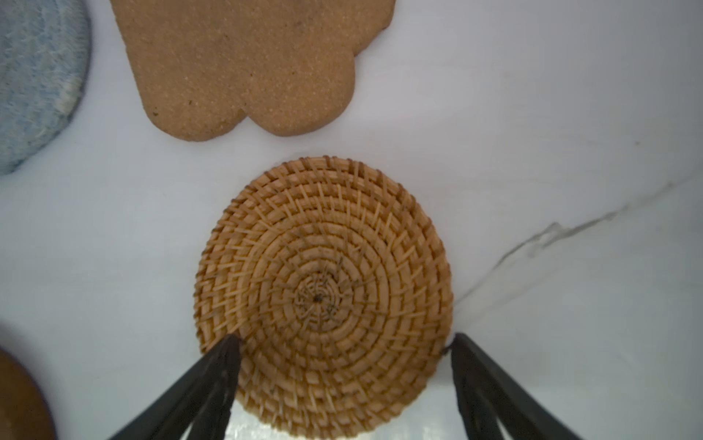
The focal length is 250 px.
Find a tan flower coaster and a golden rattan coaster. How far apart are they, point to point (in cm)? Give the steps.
Tan flower coaster: at (225, 60), depth ≈ 10.4 cm
Golden rattan coaster: at (323, 272), depth ≈ 9.9 cm
Gap in the image plane ≈ 9.2 cm
Depth gap = 10.4 - 9.9 = 0.5 cm
Total distance = √(gap in the image plane² + depth gap²) = √(9.2² + 0.5²) = 9.2 cm
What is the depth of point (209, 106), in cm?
10.4
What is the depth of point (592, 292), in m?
0.10
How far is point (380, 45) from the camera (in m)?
0.11
